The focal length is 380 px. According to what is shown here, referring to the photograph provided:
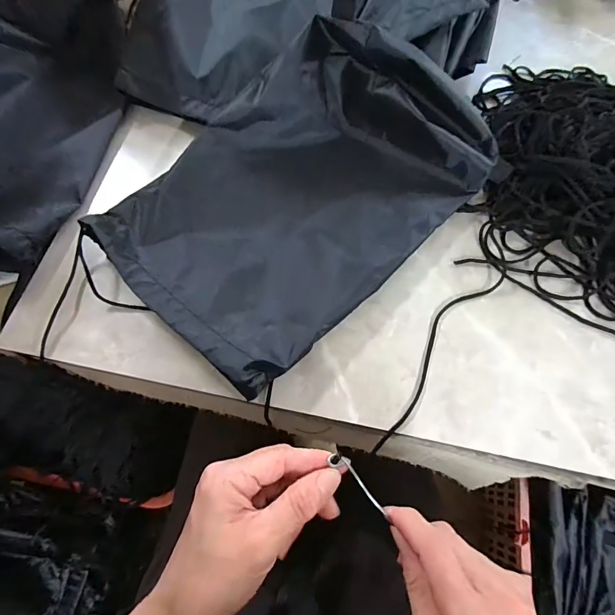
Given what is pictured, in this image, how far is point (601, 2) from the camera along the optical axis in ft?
1.93

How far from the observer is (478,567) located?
218mm

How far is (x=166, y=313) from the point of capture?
37.2cm

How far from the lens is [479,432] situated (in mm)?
349

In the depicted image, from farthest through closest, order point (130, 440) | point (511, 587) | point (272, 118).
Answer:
point (130, 440)
point (272, 118)
point (511, 587)

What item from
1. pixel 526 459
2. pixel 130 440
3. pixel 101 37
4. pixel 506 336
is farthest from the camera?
pixel 130 440

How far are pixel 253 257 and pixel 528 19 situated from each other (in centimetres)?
58.0

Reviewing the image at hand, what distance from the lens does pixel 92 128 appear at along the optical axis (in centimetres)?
47.8

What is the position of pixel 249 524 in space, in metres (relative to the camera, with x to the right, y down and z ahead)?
(-0.032, 0.120, 0.215)

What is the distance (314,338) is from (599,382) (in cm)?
27.2

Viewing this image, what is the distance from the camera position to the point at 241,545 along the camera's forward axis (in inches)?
8.13

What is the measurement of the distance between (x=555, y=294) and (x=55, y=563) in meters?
0.78

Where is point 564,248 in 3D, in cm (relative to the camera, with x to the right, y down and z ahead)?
(27.7, -6.5, 41.5)

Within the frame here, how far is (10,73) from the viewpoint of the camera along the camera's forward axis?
49.7cm

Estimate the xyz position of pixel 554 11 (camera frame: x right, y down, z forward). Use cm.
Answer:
(38.6, -46.3, 58.9)

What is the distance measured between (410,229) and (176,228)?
0.26 m

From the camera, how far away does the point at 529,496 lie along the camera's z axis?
0.69 meters

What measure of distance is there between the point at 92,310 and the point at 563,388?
18.57 inches

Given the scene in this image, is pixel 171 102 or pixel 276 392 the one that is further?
pixel 171 102

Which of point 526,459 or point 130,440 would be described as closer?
point 526,459

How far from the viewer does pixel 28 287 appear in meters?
0.40

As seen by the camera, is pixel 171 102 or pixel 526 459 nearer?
pixel 526 459

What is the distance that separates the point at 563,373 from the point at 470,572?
0.23m
